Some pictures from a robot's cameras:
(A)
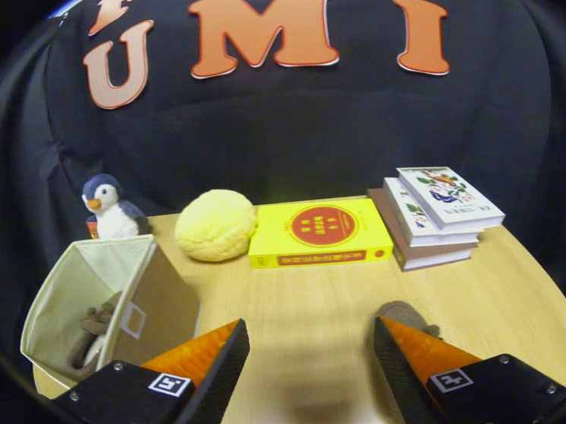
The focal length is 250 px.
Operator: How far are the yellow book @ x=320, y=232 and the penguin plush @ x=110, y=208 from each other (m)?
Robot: about 0.475 m
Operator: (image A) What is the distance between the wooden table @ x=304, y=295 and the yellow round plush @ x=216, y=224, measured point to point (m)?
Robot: about 0.201 m
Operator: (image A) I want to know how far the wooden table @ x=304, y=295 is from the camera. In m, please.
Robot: about 0.379 m
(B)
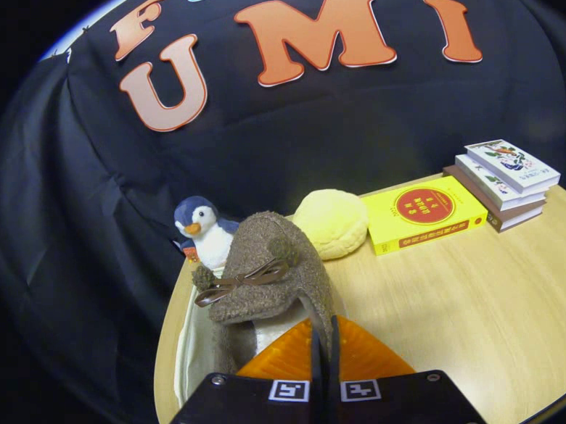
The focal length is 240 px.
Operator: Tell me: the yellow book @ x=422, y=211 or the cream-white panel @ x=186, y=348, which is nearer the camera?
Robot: the cream-white panel
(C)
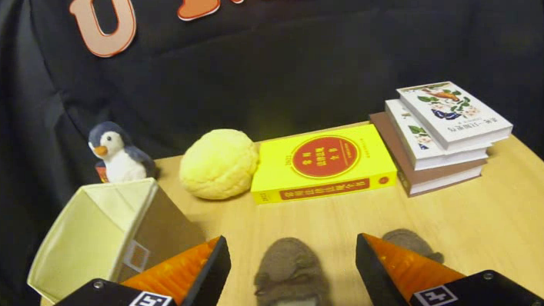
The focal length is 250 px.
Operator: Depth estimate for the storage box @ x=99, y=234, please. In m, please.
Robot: about 0.362 m
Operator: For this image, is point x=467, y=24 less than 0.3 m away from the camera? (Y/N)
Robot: N
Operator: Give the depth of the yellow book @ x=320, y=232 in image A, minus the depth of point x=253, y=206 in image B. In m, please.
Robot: -0.322 m
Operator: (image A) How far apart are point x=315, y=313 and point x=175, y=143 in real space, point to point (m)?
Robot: about 0.604 m
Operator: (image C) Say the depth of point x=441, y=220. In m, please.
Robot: about 0.313 m
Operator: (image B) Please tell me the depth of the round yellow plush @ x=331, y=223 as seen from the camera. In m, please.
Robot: about 0.418 m
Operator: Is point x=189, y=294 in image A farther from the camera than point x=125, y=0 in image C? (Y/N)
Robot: N
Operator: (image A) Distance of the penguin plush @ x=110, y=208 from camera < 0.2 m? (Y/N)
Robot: N
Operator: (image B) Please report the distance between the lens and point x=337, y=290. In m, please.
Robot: about 0.409 m
